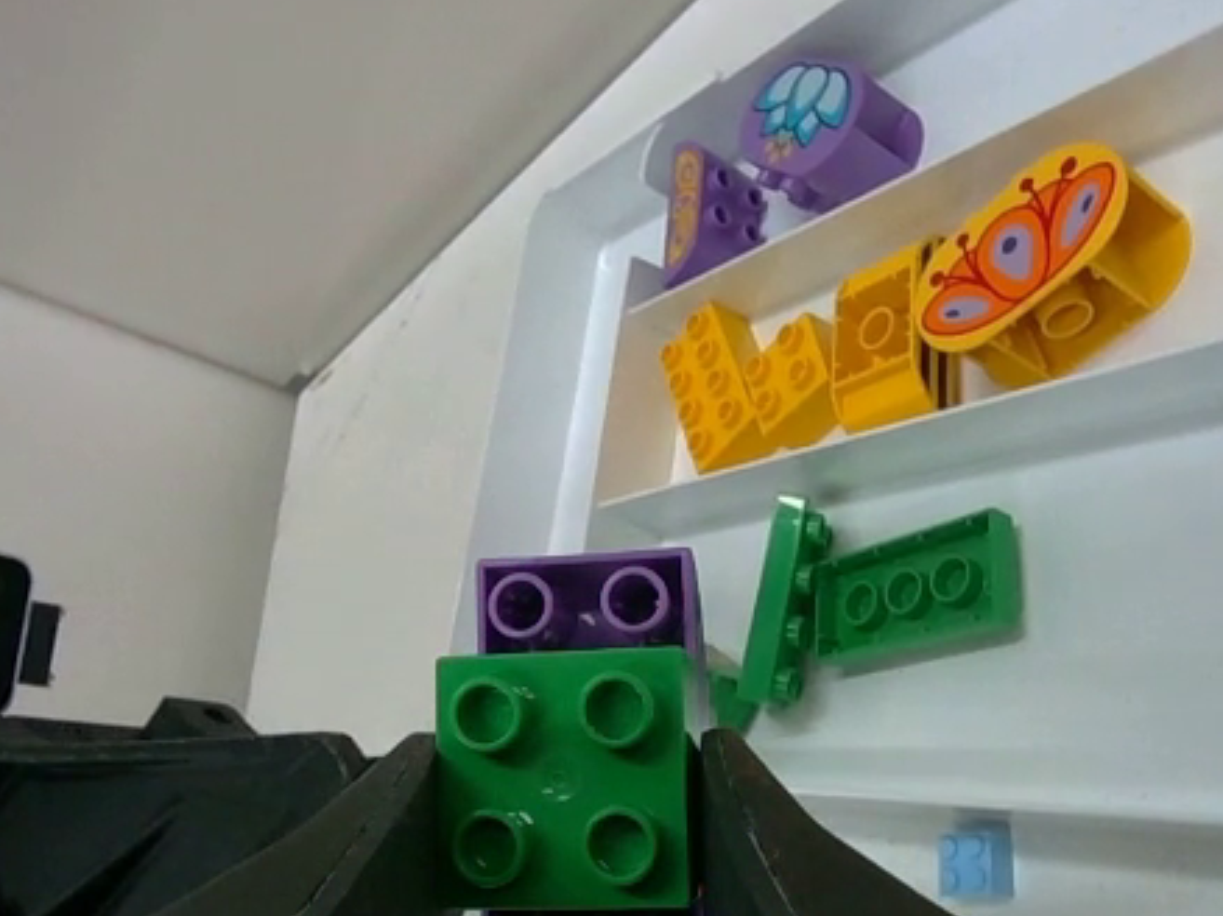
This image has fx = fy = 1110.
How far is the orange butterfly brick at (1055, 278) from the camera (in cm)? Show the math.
Actual size ≈ 4.7 cm
Edges: (992, 203), (1107, 340)
Size in pixels = sqrt((1107 - 992)^2 + (340 - 203)^2) = 179 px
Depth = focal length * actual size / size in pixels = 1110 * 4.7 / 179 = 29.1 cm
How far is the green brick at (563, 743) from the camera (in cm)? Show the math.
Actual size ≈ 3.1 cm
Edges: (562, 652), (565, 906)
Size in pixels = sqrt((565 - 562)^2 + (906 - 652)^2) = 254 px
Depth = focal length * actual size / size in pixels = 1110 * 3.1 / 254 = 13.5 cm
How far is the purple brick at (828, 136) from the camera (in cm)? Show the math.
Actual size ≈ 4.3 cm
Edges: (784, 191), (874, 81)
Size in pixels = sqrt((874 - 784)^2 + (191 - 81)^2) = 142 px
Depth = focal length * actual size / size in pixels = 1110 * 4.3 / 142 = 33.6 cm
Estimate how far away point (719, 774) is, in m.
0.122
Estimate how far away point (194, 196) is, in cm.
72.7
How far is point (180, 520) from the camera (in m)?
0.901
